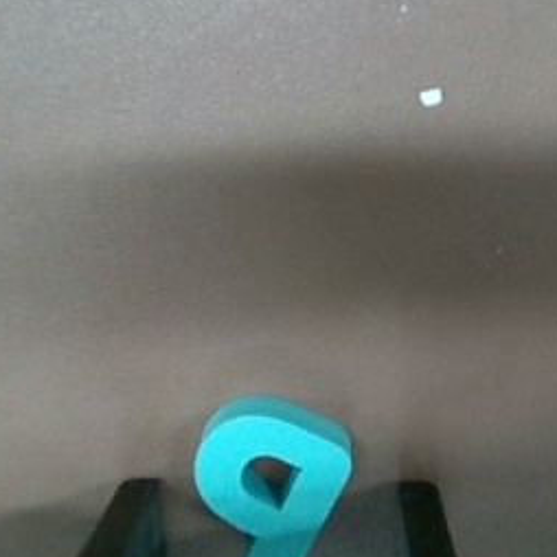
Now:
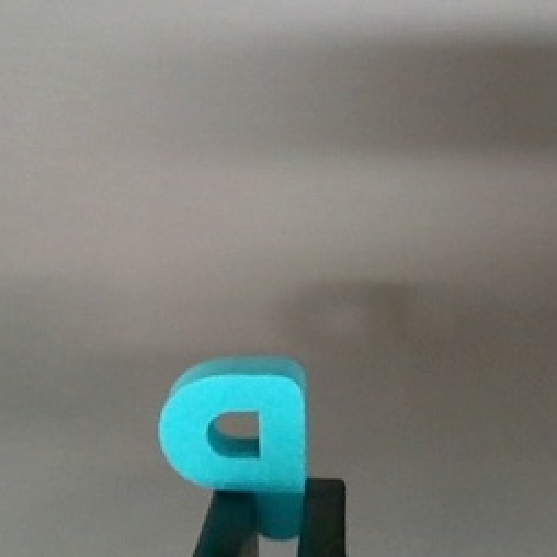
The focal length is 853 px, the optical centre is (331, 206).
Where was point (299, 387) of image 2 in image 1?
moved
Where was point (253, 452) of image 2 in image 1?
moved
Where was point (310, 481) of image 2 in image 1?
on the gripper
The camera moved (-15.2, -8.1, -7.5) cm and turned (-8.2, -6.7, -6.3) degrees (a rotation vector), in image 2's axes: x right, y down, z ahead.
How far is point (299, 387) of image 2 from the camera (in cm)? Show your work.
Same point in image 1: it moved, so can't triangulate
Depth ≈ 14.9 cm
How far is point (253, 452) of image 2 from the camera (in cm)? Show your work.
Same point in image 1: it moved, so can't triangulate
Depth ≈ 15.1 cm
